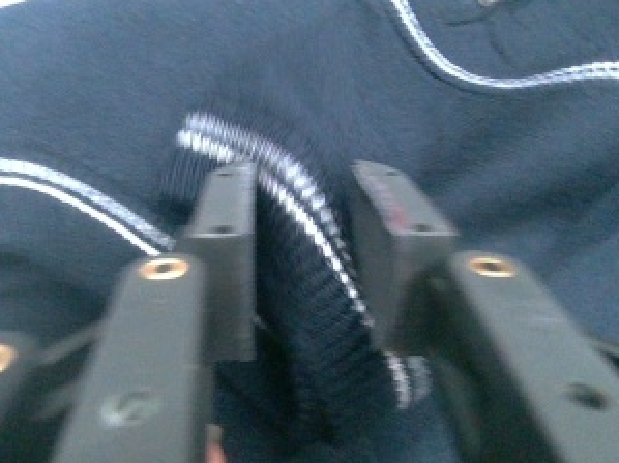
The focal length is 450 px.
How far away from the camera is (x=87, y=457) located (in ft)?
0.142

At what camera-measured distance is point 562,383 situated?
0.183 ft

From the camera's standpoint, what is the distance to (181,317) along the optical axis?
63 mm

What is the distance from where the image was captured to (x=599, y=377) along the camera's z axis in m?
0.057

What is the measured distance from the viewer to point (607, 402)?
0.054m

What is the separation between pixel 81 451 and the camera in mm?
44
